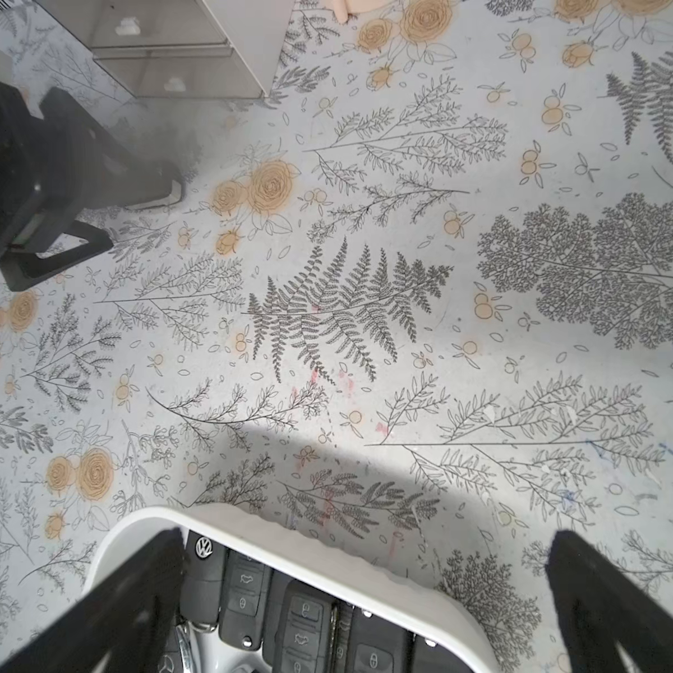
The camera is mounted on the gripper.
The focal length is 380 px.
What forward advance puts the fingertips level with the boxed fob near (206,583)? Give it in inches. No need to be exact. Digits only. 4
